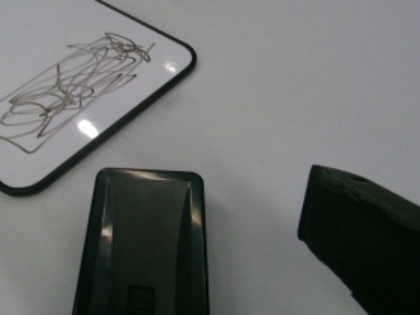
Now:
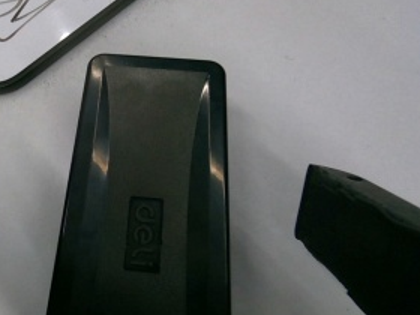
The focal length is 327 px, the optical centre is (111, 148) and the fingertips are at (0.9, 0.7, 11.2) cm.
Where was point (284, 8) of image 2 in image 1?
[256, 120]
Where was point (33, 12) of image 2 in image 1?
[55, 129]
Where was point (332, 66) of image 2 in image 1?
[299, 168]
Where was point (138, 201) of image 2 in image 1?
[134, 289]
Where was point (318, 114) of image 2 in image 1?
[291, 209]
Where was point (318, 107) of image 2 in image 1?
[290, 203]
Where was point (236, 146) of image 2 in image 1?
[220, 239]
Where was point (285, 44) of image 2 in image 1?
[259, 150]
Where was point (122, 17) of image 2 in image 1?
[125, 131]
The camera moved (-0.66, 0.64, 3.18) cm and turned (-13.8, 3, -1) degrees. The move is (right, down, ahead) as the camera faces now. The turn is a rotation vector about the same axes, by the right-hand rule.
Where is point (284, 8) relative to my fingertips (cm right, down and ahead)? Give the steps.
Same point in image 1: (256, 120)
Lens distortion: small
With the camera's turn undone = (256, 120) rotated by (13.8, -3, 1) degrees = (244, 41)
Disparity in x = 244 - 284 = -40 px
Pixels from centre = 244 - 111 = 133 px
Depth = (focal length * move right - pixels from centre * move ahead) / disparity = (327 * (-0.66) - 133 * 3.18) / (-40) = (-215.82 - 422.94) / (-40) = -638.76 / (-40) = 16.0 cm
Right of the camera = (x - centre x) * depth / focal length = (284 - 111) * 16.0 / 327 = 8.5 cm
Down from the camera = (y - centre y) * depth / focal length = (8 - 148) * 16.0 / 327 = -6.9 cm
Offset = (right, down, depth) - fingertips = (8.5, -6.9, 16.0) - (0.9, 0.7, 11.2) = (7.6, -7.6, 4.8) cm
Between the fingers? no
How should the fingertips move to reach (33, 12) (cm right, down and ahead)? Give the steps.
Same point in image 1: (55, 129)
Lens distortion: small
With the camera's turn undone = (55, 129) rotated by (13.8, -3, 1) degrees = (35, 45)
Disparity in y = 45 - 12 = 33 px
Pixels from centre = 45 - 148 = -103 px
Depth = (focal length * move down - pixels from centre * move ahead) / disparity = (327 * 0.64 - (-103) * 3.18) / 33 = (209.28 - (-327.54)) / 33 = 536.82 / 33 = 16.3 cm
Right of the camera = (x - centre x) * depth / focal length = (33 - 111) * 16.3 / 327 = -3.9 cm
Down from the camera = (y - centre y) * depth / focal length = (12 - 148) * 16.3 / 327 = -6.8 cm
Offset = (right, down, depth) - fingertips = (-3.9, -6.8, 16.3) - (0.9, 0.7, 11.2) = (-4.8, -7.5, 5.1) cm
Between the fingers? no
